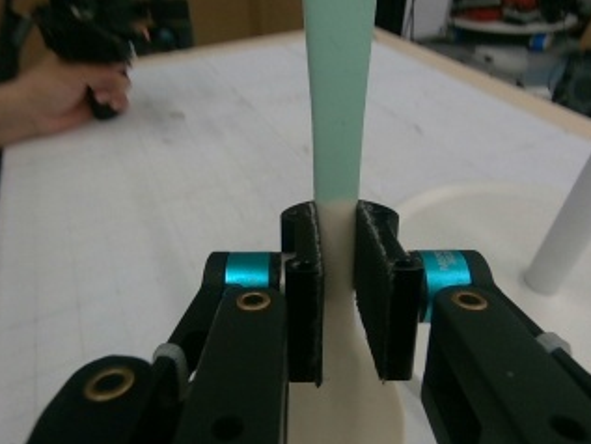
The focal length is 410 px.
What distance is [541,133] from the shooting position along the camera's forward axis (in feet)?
1.30

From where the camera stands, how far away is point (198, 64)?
0.56 metres

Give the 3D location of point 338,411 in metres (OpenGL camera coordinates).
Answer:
(0.012, -0.053, -0.114)

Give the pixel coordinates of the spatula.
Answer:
(338, 101)

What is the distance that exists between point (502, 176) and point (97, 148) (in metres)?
0.37

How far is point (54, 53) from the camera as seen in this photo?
36.3 cm

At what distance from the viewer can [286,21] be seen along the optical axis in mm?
1870

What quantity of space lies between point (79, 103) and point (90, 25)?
96 mm

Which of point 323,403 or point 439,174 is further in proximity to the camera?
point 439,174

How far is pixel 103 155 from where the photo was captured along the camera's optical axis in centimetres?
37.7

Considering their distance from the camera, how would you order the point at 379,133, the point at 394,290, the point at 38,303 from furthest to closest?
1. the point at 379,133
2. the point at 38,303
3. the point at 394,290

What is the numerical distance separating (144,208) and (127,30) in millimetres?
160

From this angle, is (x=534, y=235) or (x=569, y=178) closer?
(x=534, y=235)

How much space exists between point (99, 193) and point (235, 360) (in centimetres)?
31.8

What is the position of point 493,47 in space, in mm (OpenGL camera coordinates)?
(1230, 1086, -2506)

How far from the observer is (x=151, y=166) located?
361 millimetres

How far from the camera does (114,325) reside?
0.23 metres

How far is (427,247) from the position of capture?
262 millimetres
